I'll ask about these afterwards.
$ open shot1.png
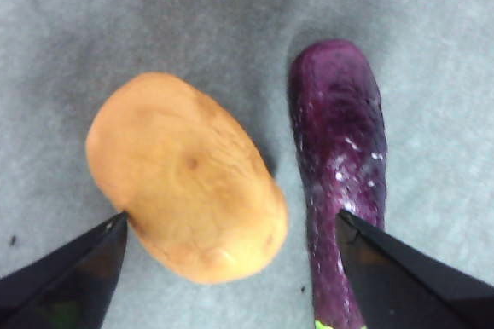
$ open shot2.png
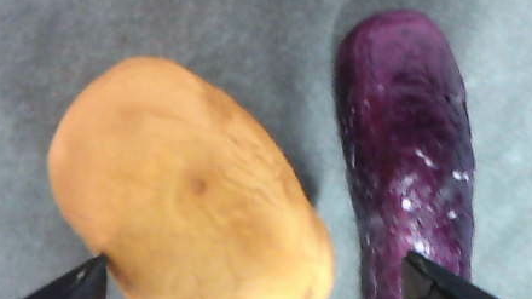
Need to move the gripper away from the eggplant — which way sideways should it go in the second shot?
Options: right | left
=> left
